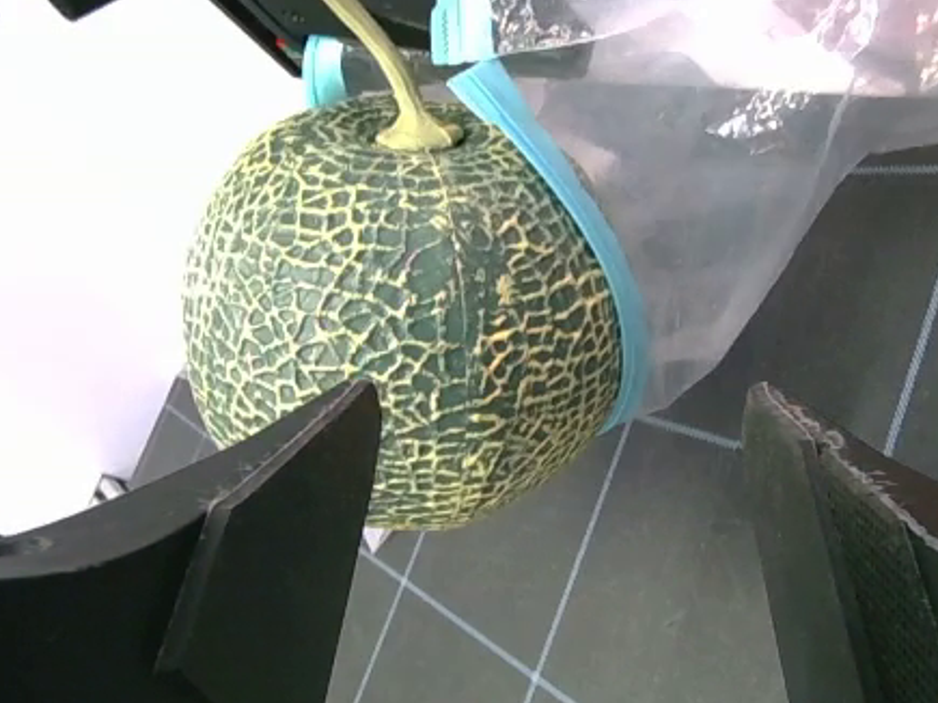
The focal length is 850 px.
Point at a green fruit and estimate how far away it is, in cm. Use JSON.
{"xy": [432, 277], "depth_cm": 18.1}
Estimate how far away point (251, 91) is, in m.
0.80
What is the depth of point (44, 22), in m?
0.69
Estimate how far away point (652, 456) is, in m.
0.32
